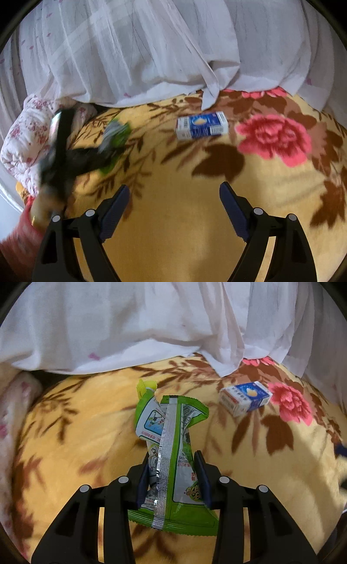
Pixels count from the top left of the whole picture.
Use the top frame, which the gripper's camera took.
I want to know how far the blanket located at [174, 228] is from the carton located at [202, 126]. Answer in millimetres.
200
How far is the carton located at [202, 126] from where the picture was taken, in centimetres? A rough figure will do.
27
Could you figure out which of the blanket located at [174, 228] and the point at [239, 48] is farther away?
point at [239, 48]
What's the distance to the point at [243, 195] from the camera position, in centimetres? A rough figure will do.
18
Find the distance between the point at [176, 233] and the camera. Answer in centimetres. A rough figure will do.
16
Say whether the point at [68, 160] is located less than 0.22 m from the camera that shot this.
yes
